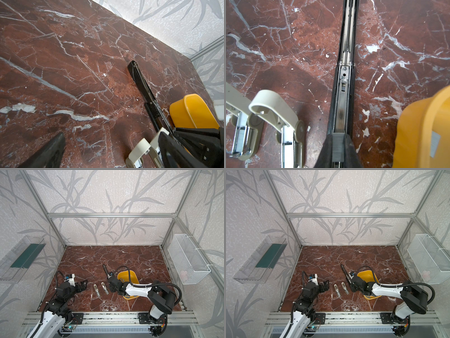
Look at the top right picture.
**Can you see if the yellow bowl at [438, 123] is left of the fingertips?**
no

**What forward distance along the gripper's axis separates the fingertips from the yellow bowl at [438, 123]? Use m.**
0.025m

